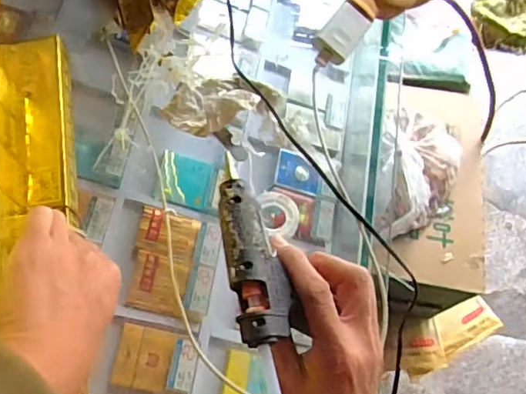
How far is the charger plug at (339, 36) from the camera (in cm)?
53.3
